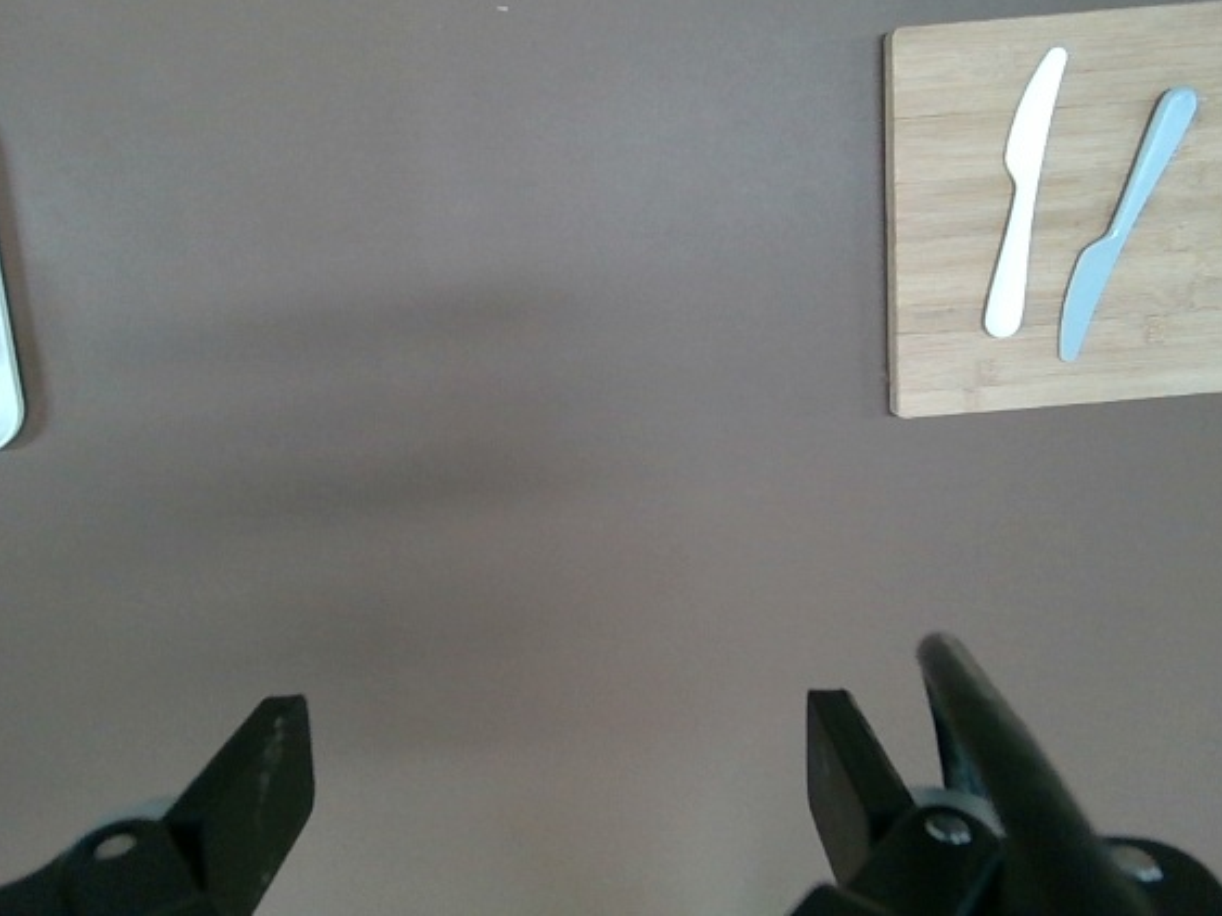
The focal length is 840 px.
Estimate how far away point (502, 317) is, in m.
0.54
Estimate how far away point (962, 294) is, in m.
0.53
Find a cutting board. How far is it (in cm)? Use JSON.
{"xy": [1194, 317], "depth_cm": 53.3}
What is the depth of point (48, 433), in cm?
54.6
